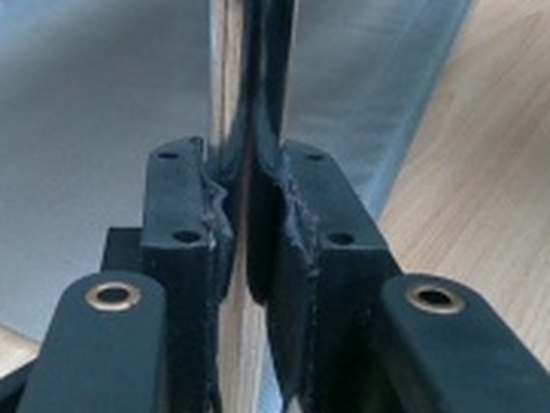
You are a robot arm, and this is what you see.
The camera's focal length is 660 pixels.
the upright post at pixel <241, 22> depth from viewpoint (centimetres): 7.7
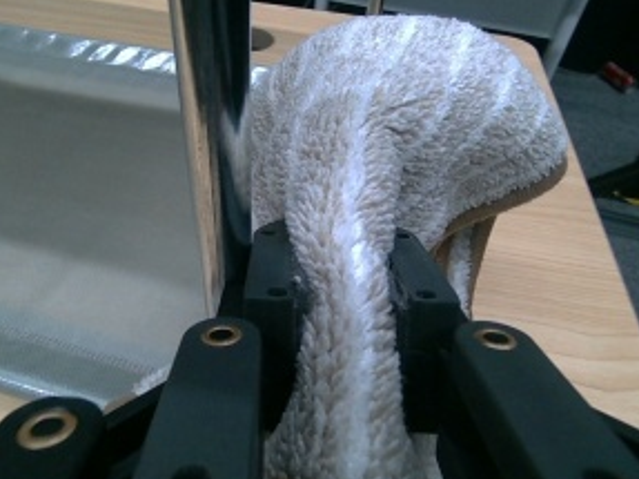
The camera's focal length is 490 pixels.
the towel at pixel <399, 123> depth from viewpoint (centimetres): 10.8
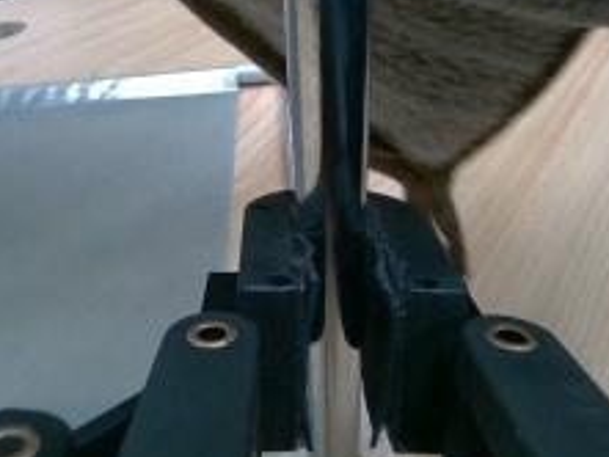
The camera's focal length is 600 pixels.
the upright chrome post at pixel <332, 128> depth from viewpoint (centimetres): 8.1
